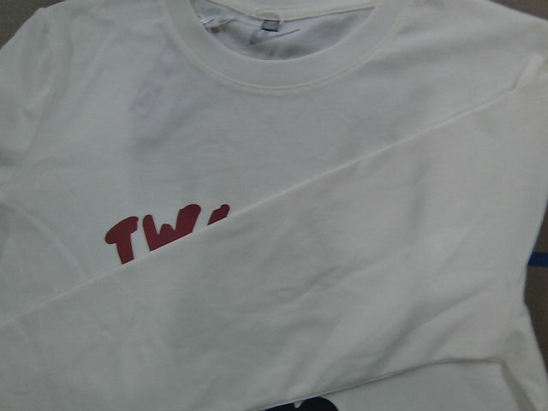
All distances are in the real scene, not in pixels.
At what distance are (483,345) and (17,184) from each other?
38.2 cm

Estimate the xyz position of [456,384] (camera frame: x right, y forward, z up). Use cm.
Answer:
(12.5, 27.2, -12.4)

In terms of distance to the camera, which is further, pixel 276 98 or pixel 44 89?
pixel 44 89

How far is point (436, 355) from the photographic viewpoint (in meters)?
0.274

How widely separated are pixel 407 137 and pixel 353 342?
0.152m

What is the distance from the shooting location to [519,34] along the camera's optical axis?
0.276m

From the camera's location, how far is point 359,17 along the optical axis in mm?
298

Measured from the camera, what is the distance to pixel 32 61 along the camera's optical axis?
0.340 metres

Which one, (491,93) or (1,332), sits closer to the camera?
(491,93)

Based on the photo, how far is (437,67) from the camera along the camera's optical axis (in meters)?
0.286

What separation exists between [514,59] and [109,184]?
318 mm

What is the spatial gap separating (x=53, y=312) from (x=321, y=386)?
8.75 inches

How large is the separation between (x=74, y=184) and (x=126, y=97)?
8.4 cm

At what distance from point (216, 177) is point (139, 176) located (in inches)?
2.54

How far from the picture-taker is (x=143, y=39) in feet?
1.068

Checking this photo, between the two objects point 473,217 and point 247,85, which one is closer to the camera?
point 473,217

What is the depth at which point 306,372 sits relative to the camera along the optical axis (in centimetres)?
28.7

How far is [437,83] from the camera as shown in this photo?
28.6 centimetres

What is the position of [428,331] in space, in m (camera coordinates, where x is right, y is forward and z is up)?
(0.106, 0.274, -0.088)

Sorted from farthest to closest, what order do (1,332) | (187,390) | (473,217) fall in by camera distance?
(1,332)
(187,390)
(473,217)

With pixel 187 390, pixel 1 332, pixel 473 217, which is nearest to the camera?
pixel 473 217

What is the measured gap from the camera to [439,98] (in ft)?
0.934

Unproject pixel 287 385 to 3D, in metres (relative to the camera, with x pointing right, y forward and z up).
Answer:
(0.009, 0.289, -0.133)
